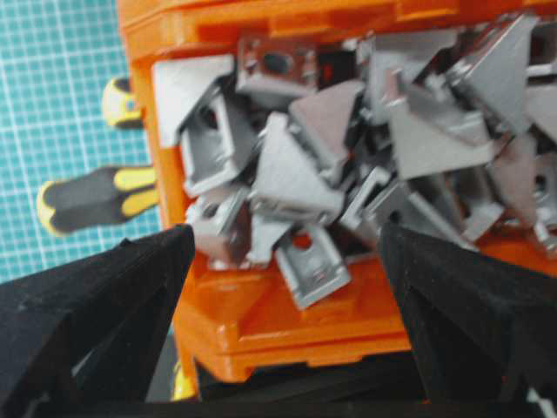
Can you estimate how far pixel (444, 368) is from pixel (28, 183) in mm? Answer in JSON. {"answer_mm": 405}
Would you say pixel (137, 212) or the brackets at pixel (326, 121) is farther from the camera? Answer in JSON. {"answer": "pixel (137, 212)"}
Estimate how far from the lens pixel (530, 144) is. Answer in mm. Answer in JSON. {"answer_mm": 198}
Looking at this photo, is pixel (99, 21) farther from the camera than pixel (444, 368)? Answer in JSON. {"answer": true}
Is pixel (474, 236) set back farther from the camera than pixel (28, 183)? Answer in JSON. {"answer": false}
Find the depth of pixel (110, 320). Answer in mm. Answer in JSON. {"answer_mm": 101}
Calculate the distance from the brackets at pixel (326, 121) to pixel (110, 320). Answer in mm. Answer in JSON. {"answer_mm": 102}
